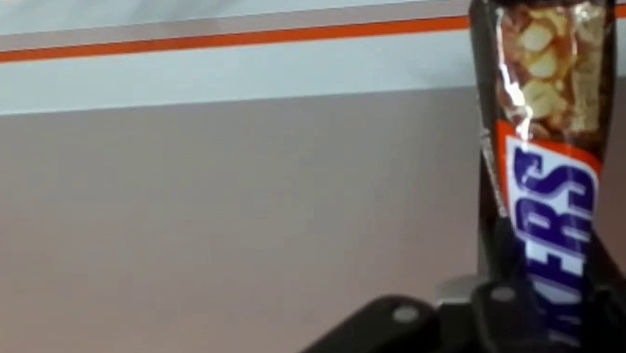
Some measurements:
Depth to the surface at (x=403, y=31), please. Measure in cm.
The surface at (x=403, y=31) sits about 61.5 centimeters away.
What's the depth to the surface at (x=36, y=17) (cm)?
It's 73.3 centimeters away.
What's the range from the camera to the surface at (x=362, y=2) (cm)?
63.4 centimeters or so.
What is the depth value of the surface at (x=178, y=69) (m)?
About 0.202 meters.
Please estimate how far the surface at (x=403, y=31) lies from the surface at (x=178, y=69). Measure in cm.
I'd say 44.1 centimeters.
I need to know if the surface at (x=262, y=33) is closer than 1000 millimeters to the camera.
yes
